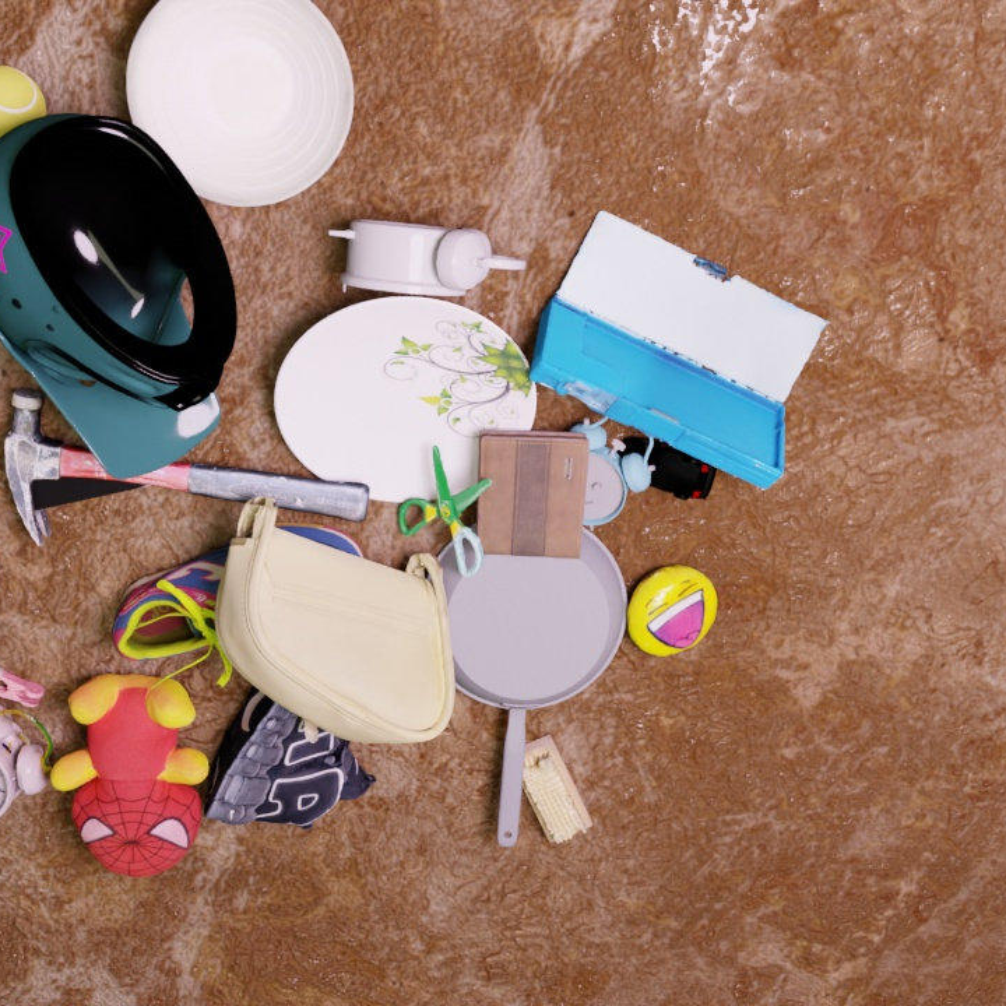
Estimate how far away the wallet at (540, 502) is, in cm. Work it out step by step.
Edge pixels: (532, 431), (532, 557)
True span across the line of sight ≈ 11.4 cm
Span in pixels = 557 - 431 = 126 px
Focal length ≈ 1280 px
Depth = focal length * true span / span in pixels = 1280 * 11.4 / 126 = 115.8 cm
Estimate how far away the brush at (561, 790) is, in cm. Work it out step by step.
Edge pixels: (528, 743), (572, 837)
True span across the line of sight ≈ 10.8 cm
Span in pixels = sqrt((572 - 528)^2 + (837 - 743)^2) = 104 px
Depth = focal length * true span / span in pixels = 1280 * 10.8 / 104 = 132.9 cm
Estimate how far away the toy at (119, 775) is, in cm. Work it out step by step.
Edge pixels: (130, 674), (130, 877)
True span across the line of sight ≈ 19.8 cm
Span in pixels = 877 - 674 = 203 px
Depth = focal length * true span / span in pixels = 1280 * 19.8 / 203 = 124.8 cm
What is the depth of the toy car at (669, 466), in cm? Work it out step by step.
Edge pixels: (621, 441), (712, 485)
True span across the line of sight ≈ 9.4 cm
Span in pixels = sqrt((712 - 621)^2 + (485 - 441)^2) = 101 px
Depth = focal length * true span / span in pixels = 1280 * 9.4 / 101 = 119.1 cm
